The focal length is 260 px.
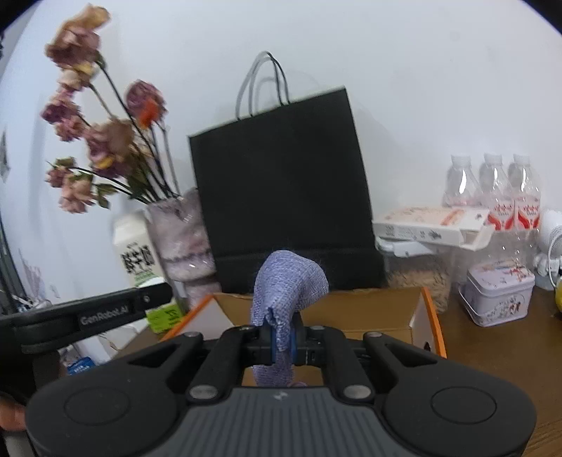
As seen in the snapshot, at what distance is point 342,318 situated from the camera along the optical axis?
1.164 feet

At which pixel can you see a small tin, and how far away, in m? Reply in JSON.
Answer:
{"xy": [499, 294], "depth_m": 0.252}

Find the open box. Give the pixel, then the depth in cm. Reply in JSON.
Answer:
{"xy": [379, 309], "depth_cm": 33.0}

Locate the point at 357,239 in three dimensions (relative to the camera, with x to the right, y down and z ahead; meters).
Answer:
(0.096, -0.017, 0.318)

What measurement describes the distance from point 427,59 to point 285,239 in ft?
1.23

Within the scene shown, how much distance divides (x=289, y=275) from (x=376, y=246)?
217 millimetres

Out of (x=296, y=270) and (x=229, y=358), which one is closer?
(x=229, y=358)

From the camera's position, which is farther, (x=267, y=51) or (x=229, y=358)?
(x=267, y=51)

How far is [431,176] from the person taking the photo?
0.36 metres

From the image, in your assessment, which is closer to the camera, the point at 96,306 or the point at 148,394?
the point at 148,394

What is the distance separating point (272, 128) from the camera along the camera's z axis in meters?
0.31

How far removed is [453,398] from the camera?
4.5 centimetres

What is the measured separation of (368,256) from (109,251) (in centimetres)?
75.5

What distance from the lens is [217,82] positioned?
40.2 centimetres

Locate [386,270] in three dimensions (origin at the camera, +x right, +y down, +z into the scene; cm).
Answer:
(14.6, 2.3, 34.2)

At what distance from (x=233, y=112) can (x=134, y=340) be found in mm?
483

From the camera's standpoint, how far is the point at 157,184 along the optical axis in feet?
1.34

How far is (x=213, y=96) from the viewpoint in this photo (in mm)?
415

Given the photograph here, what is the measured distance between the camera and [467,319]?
11.87 inches
